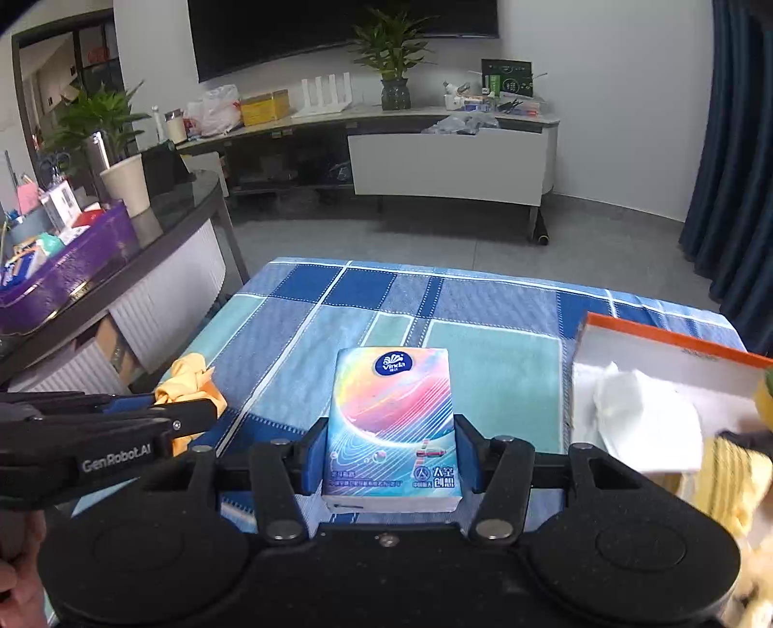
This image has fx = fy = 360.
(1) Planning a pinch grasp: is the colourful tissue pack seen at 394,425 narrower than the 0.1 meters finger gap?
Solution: Yes.
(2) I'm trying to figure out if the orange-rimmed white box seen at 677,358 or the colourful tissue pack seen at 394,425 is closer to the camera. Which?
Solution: colourful tissue pack
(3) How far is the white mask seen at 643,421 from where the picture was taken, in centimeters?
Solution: 15.4
